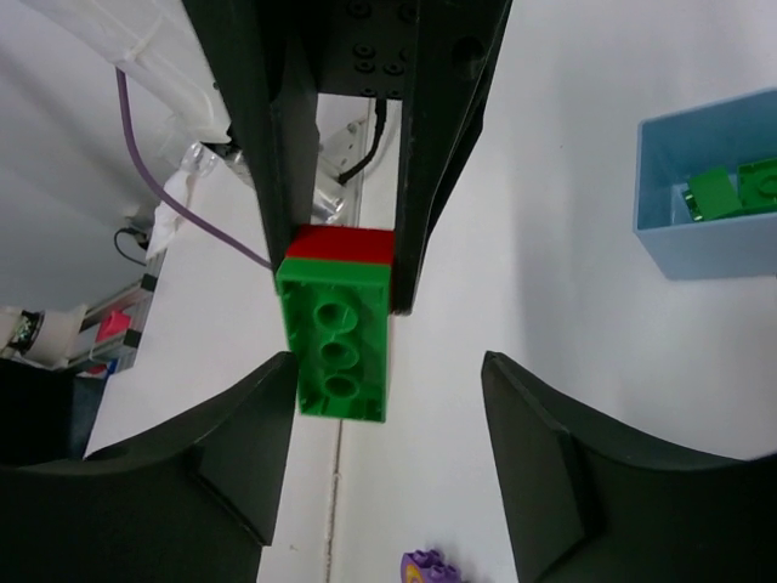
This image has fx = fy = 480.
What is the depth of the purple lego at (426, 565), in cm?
32.3
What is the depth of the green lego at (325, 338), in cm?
14.7
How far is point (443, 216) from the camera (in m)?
0.455
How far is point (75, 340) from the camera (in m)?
1.005
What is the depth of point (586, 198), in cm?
36.3
